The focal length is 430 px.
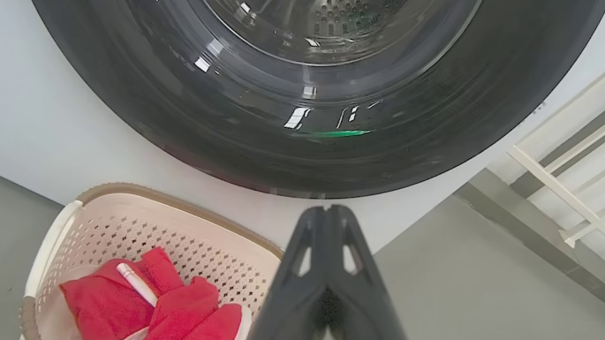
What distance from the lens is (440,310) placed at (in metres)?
0.956

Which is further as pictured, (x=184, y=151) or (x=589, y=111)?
(x=589, y=111)

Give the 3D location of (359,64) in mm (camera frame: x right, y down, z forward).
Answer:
(58, -109, 435)

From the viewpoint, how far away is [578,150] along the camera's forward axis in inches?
57.86

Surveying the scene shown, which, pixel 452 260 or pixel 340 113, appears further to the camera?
pixel 452 260

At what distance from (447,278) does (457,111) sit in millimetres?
761

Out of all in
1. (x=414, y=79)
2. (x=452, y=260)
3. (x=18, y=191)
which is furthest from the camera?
(x=452, y=260)

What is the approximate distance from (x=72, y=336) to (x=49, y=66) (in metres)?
0.266

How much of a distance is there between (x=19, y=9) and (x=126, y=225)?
0.249m

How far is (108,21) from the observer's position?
369 mm

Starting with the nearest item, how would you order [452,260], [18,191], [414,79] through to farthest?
[414,79]
[18,191]
[452,260]

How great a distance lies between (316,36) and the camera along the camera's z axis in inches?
16.99

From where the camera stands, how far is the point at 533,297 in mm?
1301

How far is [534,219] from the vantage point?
1586 mm

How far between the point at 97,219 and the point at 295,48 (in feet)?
0.932

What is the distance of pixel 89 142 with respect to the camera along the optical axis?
489 millimetres

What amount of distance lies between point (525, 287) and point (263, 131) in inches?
47.76

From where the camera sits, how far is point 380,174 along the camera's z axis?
44.0 cm

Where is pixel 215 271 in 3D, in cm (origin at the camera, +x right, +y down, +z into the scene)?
(-11.1, 13.2, 57.4)

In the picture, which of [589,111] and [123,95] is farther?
[589,111]

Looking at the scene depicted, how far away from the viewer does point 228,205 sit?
0.536 meters

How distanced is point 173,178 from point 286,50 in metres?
0.202

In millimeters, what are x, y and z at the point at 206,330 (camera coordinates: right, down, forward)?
(-99, 167, 463)
